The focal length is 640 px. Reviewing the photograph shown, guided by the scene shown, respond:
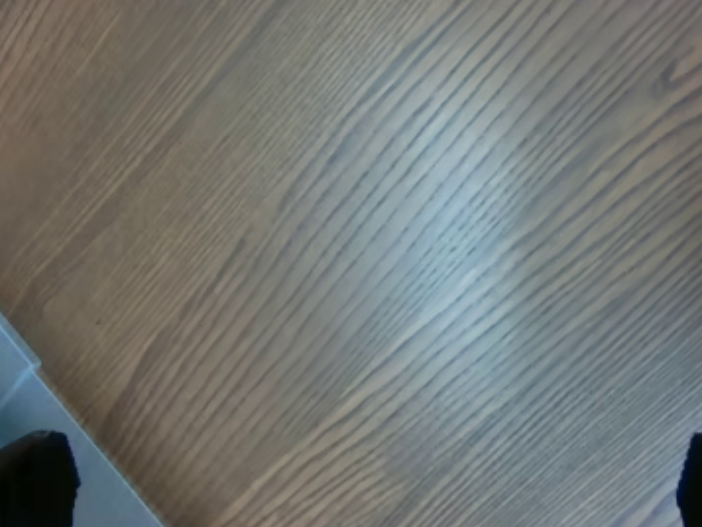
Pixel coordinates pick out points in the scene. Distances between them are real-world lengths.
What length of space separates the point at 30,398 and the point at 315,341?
0.235m

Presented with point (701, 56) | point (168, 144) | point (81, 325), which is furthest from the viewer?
point (81, 325)

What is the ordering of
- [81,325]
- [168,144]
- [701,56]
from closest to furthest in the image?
[701,56], [168,144], [81,325]

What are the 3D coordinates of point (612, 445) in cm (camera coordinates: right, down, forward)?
(15.2, 10.5, 36.8)

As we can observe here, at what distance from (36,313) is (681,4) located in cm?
47.3

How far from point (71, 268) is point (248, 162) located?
6.37 inches

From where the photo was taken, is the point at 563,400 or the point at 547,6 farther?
the point at 563,400

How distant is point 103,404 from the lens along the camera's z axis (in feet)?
1.556

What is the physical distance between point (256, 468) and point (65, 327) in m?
0.176

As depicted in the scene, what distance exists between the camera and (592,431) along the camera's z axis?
1.217 ft

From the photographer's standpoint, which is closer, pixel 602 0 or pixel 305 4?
pixel 602 0

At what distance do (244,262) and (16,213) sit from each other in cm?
18.9

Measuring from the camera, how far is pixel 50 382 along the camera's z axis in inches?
19.15

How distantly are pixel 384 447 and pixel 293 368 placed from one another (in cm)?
7.7

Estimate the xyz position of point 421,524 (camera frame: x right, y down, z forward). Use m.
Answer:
(0.045, 0.165, 0.410)

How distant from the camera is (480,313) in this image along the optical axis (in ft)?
1.254

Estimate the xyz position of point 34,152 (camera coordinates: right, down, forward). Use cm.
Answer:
(-23.1, -8.1, 46.7)

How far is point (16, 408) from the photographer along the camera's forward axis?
0.492 m

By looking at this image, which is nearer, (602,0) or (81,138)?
(602,0)

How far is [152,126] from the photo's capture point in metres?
0.435

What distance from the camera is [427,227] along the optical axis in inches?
15.18

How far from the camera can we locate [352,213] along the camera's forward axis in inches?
15.71

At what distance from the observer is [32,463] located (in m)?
0.087
